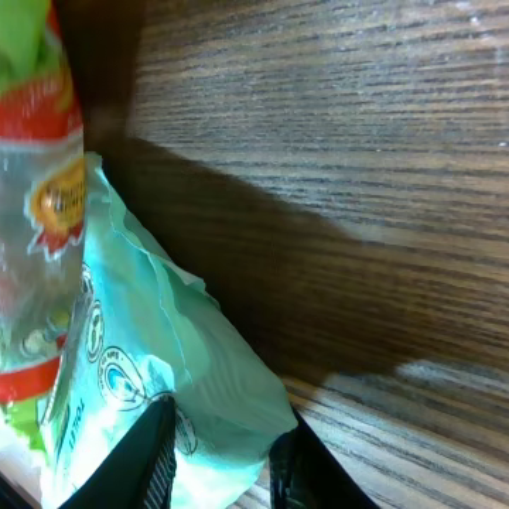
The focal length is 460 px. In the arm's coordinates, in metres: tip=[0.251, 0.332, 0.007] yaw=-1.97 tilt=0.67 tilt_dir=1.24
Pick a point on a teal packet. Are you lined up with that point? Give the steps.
Teal packet: at (161, 347)
Spot straight below the gripper: (220, 421)
Gap right in the picture ≈ -0.013 m
Gap up in the picture ≈ 0.014 m
Picture right, in the arm's axes = (cos(yaw), sin(yaw)) = (cos(-1.97), sin(-1.97)) = (-0.389, -0.921)
Picture up, in the arm's axes = (-sin(yaw), cos(yaw)) = (0.921, -0.389)
Move = gap right · picture right + gap up · picture up = -0.013 · (-0.389, -0.921) + 0.014 · (0.921, -0.389) = (0.018, 0.007) m
Goal = tip + move = (0.251, 0.332) + (0.018, 0.007) = (0.269, 0.339) m
Distance to move = √(0.018² + 0.007²) = 0.019 m
Lined up (within 0.02 m)? 0.019 < 0.02, so yes
